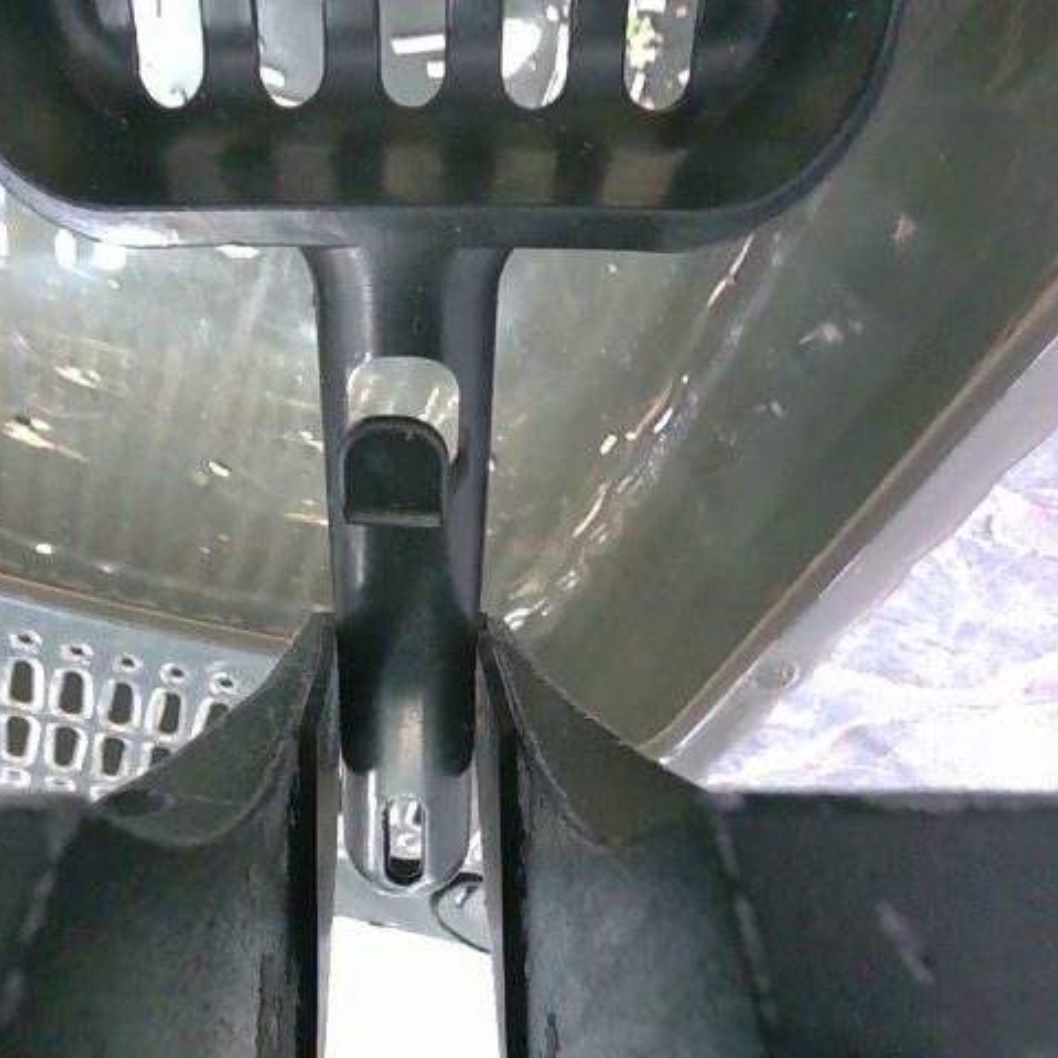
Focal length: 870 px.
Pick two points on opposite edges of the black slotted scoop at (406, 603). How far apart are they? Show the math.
True size ≈ 11.5 cm
Edges: (406, 109), (406, 891)
Size in pixels = 891 - 109 = 782 px
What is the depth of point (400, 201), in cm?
9.6
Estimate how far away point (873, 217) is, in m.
0.169
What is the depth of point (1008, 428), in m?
0.113
